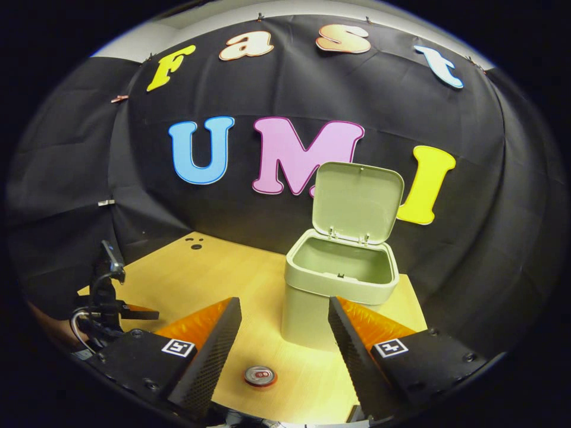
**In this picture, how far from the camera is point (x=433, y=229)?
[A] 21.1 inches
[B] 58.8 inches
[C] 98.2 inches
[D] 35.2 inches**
A

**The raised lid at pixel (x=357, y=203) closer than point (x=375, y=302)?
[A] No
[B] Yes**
A

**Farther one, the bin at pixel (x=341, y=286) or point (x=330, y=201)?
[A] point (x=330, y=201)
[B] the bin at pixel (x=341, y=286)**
A

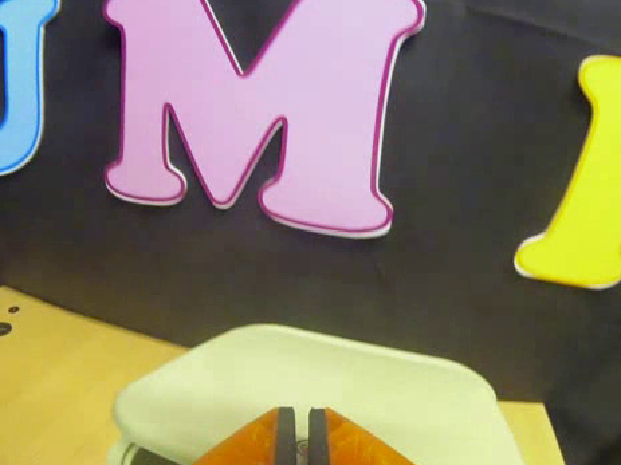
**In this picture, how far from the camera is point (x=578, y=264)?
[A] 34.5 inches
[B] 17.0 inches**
B

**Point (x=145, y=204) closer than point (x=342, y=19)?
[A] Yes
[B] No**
B

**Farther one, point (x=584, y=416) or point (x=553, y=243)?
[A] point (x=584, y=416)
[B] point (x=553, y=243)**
A

